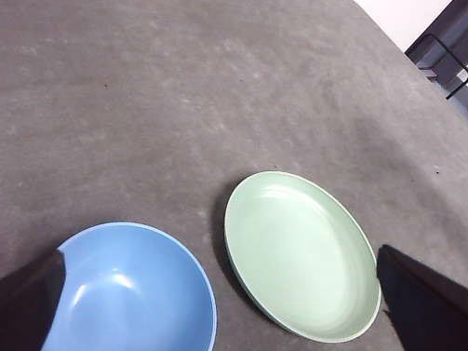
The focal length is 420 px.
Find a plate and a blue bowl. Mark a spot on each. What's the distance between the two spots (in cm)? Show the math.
Plate: at (301, 255), depth ~ 48.1 cm
Blue bowl: at (136, 315), depth ~ 35.6 cm
Offset in the image plane ~ 16.4 cm
Depth offset = 48.1 - 35.6 = 12.5 cm
Straight-line distance = sqrt(offset in the image plane**2 + depth offset**2) = sqrt(16.4**2 + 12.5**2) = 20.6 cm
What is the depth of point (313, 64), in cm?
80.1
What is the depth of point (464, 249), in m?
0.649
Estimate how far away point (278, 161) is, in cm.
57.6
